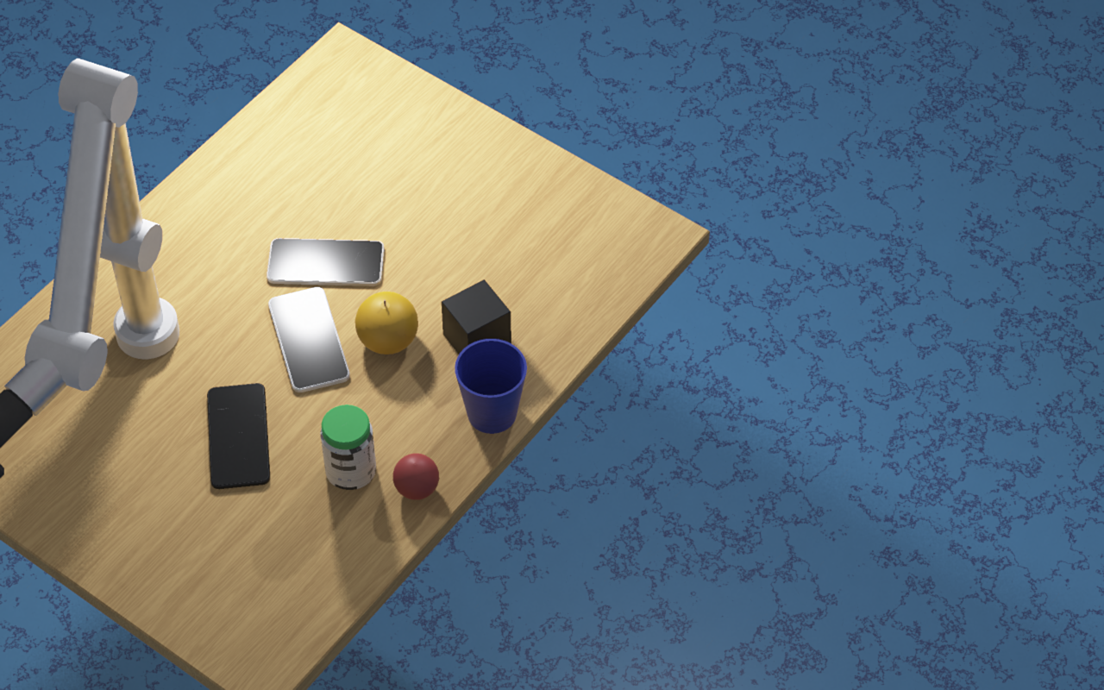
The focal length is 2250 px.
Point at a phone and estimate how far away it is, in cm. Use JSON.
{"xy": [238, 435], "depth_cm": 280.2}
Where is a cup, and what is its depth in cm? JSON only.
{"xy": [491, 383], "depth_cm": 283.4}
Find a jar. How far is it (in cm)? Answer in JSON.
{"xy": [348, 447], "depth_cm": 268.7}
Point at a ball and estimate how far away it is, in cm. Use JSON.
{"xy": [416, 476], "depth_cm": 271.6}
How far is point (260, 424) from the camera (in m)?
2.812
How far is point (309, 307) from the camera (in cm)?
292.1
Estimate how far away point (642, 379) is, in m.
4.020
